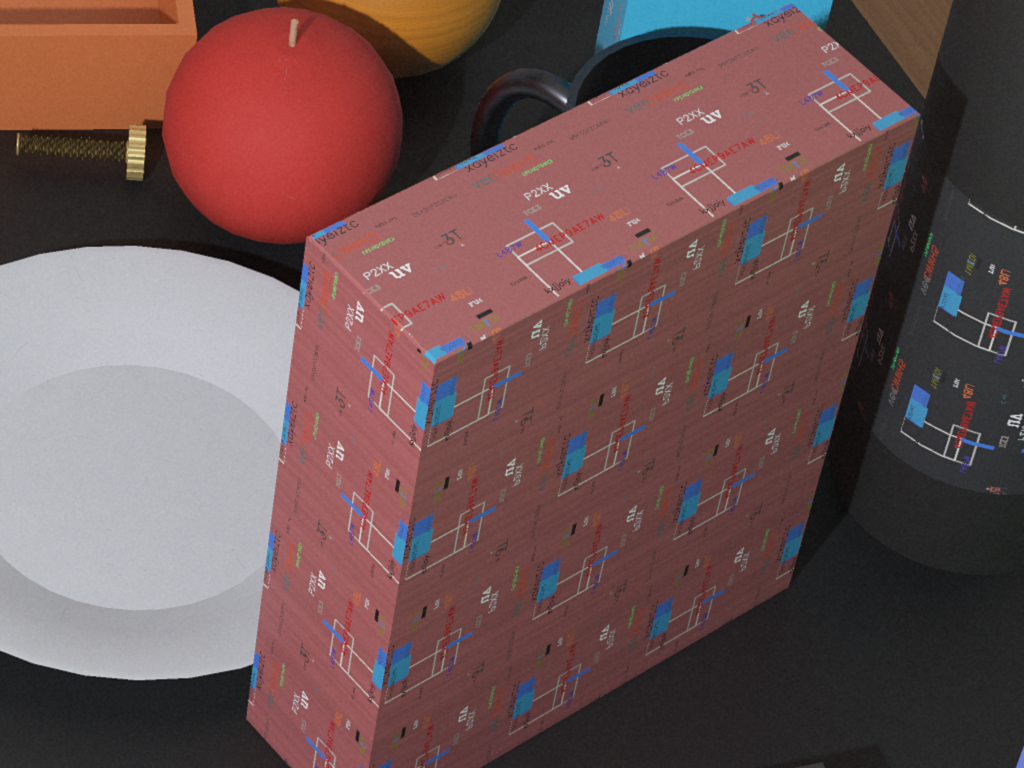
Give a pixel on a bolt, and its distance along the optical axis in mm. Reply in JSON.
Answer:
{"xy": [92, 149], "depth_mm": 1343}

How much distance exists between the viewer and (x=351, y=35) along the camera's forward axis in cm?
131.3

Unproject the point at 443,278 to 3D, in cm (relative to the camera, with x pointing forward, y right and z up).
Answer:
(104.0, -1.8, 2.8)

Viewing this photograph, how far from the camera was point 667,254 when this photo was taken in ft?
3.492

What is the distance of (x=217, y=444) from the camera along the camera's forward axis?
126.9 cm

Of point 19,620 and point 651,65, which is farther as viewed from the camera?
point 651,65

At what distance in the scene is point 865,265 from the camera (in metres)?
1.149

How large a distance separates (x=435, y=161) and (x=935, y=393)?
9.22 inches

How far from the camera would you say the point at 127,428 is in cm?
126.8

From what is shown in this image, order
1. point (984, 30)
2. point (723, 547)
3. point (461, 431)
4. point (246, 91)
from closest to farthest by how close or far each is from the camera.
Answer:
point (461, 431) < point (984, 30) < point (723, 547) < point (246, 91)

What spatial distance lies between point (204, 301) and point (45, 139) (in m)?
0.093

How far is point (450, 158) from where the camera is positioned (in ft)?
4.523

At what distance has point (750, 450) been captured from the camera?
3.866 feet

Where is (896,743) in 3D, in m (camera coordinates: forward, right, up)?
(1.225, 0.120, -0.113)

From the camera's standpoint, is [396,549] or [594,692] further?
[594,692]

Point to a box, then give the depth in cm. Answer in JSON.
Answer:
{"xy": [569, 401], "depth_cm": 108.2}

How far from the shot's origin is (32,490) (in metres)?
1.245

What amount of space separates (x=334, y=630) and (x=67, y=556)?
0.445ft

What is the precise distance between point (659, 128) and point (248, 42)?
0.248 meters
